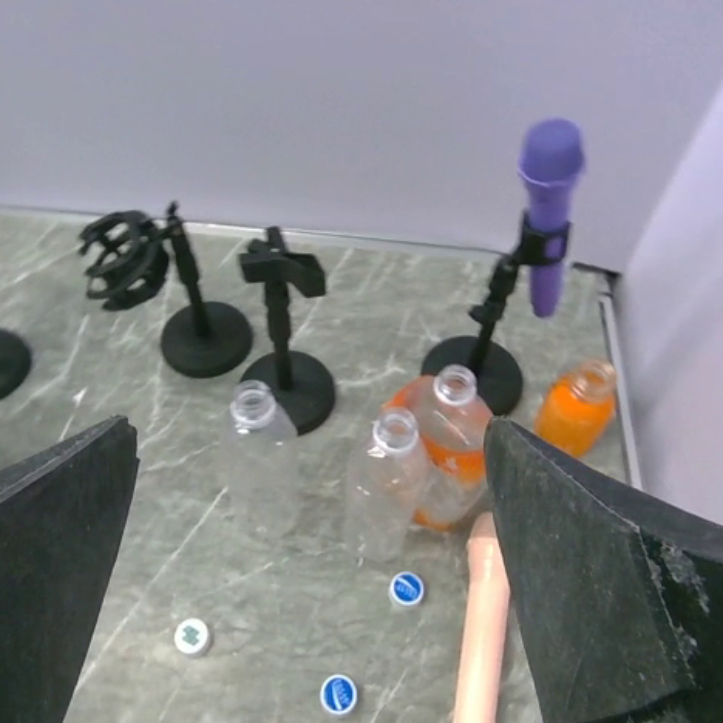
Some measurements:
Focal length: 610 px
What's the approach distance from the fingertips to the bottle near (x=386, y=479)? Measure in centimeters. Around 13.1 cm.
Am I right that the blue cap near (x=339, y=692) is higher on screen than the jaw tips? No.
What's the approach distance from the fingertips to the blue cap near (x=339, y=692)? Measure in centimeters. Around 2.0 cm.
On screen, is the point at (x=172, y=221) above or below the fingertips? Above.
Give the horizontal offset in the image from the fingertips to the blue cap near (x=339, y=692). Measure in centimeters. 1.2 cm right.
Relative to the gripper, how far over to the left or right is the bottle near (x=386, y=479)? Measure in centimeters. 4.5 cm right.
